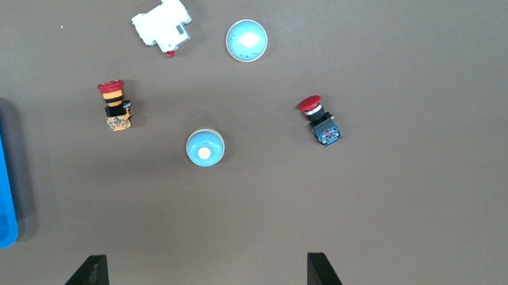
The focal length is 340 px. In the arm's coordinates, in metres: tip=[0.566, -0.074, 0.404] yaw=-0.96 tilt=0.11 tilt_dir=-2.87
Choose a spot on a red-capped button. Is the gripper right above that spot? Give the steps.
Red-capped button: at (322, 121)
Spot straight below the gripper: (229, 118)
Gap right in the picture ~ 0.147 m
Gap up in the picture ~ -0.001 m
Picture right, in the arm's axes = (cos(yaw), sin(yaw)) = (cos(-0.96), sin(-0.96)) = (0.574, -0.819)
Picture up, in the arm's axes = (-sin(yaw), cos(yaw)) = (0.819, 0.574)
Move = gap right * picture right + gap up * picture up = 0.147 * (0.574, -0.819) + (-0.001) * (0.819, 0.574) = (0.084, -0.121) m
Target = tip + move = (0.566, -0.074) + (0.084, -0.121) = (0.650, -0.195) m
Length of the move = sqrt(0.084**2 + (-0.121)**2) = 0.147 m
Lined up (within 0.02 m)? 0.147 >= 0.02, so no
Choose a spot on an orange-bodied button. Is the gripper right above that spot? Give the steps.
Orange-bodied button: at (115, 107)
Spot straight below the gripper: (229, 118)
Gap right in the picture ~ -0.179 m
Gap up in the picture ~ 0.025 m
Picture right, in the arm's axes = (cos(yaw), sin(yaw)) = (cos(-0.96), sin(-0.96)) = (0.574, -0.819)
Picture up, in the arm's axes = (-sin(yaw), cos(yaw)) = (0.819, 0.574)
Move = gap right * picture right + gap up * picture up = -0.179 * (0.574, -0.819) + 0.025 * (0.819, 0.574) = (-0.082, 0.161) m
Target = tip + move = (0.566, -0.074) + (-0.082, 0.161) = (0.484, 0.087) m
Length of the move = sqrt((-0.082)**2 + 0.161**2) = 0.181 m
Lined up (within 0.02 m)? 0.181 >= 0.02, so no
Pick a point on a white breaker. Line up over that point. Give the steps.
White breaker: at (162, 23)
Spot straight below the gripper: (229, 118)
Gap right in the picture ~ -0.096 m
Gap up in the picture ~ 0.149 m
Picture right, in the arm's axes = (cos(yaw), sin(yaw)) = (cos(-0.96), sin(-0.96)) = (0.574, -0.819)
Picture up, in the arm's axes = (-sin(yaw), cos(yaw)) = (0.819, 0.574)
Move = gap right * picture right + gap up * picture up = -0.096 * (0.574, -0.819) + 0.149 * (0.819, 0.574) = (0.067, 0.164) m
Target = tip + move = (0.566, -0.074) + (0.067, 0.164) = (0.633, 0.090) m
Length of the move = sqrt(0.067**2 + 0.164**2) = 0.177 m
Lined up before the move (within 0.02 m)? 0.177 >= 0.02, so no
